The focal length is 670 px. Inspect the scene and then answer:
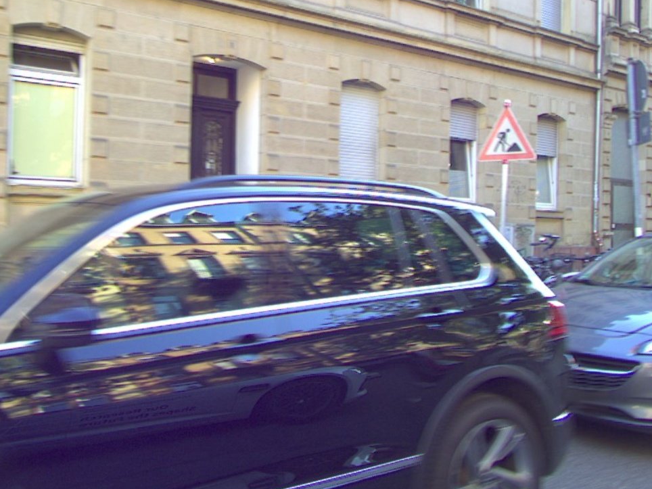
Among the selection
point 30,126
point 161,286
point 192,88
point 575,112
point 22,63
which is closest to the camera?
point 161,286

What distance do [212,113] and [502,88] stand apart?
262 inches

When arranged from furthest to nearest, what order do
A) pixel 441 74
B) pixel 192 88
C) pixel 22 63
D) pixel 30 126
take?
pixel 441 74 → pixel 192 88 → pixel 22 63 → pixel 30 126

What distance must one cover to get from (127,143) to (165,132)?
2.10 feet

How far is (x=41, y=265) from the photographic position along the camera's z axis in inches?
82.4

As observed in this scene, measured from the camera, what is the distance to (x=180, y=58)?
9.69m

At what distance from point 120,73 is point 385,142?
17.4 ft

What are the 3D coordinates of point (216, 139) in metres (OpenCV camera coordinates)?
(-1.94, -1.76, 11.47)

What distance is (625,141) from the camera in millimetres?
8250

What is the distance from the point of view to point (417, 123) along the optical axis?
13098 millimetres

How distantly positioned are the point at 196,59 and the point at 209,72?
38cm

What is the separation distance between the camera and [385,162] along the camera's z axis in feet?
41.2

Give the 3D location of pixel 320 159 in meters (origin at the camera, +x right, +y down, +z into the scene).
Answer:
(-0.13, -1.40, 11.53)

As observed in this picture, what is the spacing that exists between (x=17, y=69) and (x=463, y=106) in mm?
9152

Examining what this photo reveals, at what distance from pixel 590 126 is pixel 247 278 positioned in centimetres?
1589

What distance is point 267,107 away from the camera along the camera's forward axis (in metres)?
10.8

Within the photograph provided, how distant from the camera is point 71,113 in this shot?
29.1 ft

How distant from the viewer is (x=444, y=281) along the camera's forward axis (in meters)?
3.10

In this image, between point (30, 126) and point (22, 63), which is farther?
point (22, 63)

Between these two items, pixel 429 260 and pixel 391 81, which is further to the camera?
pixel 391 81

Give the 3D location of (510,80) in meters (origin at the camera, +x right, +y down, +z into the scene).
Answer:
(3.88, -3.39, 14.94)

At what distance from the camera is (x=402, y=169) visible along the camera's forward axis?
42.3 feet

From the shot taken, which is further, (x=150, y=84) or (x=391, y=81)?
(x=391, y=81)
